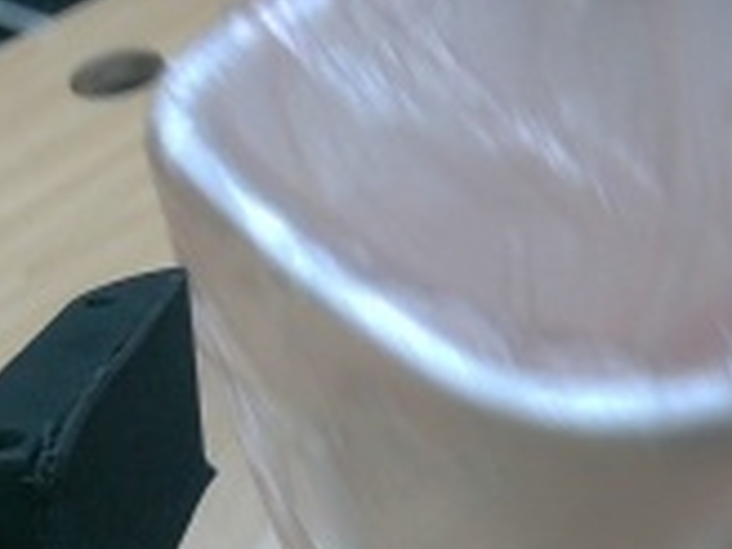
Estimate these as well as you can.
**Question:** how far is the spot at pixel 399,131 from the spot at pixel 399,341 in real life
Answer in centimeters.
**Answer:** Best guess: 9.7 cm.

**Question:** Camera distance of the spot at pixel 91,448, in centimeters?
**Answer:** 7.7 cm, roughly.

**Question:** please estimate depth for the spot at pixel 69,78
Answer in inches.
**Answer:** It's roughly 20.3 in from the lens.

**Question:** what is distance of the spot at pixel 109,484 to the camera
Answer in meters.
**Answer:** It's roughly 0.081 m from the lens.

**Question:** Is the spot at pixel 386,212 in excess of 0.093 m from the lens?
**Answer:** yes

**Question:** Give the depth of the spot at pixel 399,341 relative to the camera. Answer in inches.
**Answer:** The spot at pixel 399,341 sits about 4.5 in away.

